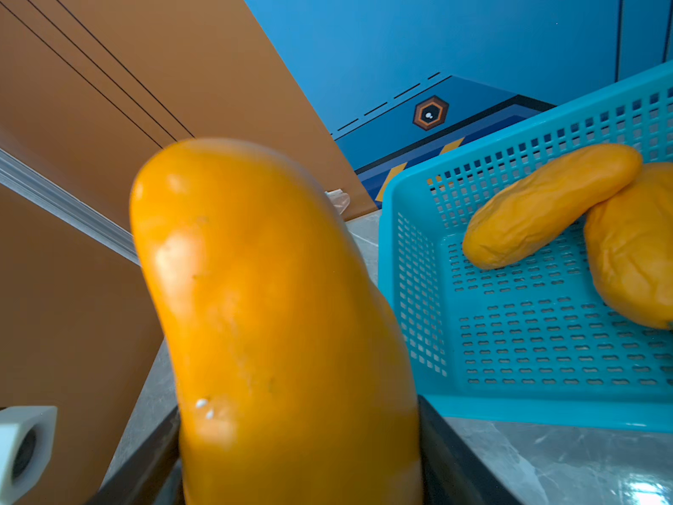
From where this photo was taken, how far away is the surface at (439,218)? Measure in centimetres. 39.9 centimetres
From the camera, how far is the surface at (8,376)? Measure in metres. 0.473 metres
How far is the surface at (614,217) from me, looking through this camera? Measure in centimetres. 27.5 centimetres
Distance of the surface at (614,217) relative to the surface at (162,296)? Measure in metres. 0.351 metres
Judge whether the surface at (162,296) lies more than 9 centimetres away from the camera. no
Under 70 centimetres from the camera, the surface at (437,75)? yes
